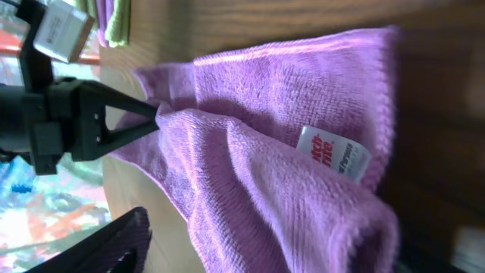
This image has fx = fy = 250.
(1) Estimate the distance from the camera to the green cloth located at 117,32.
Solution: 0.375 meters.
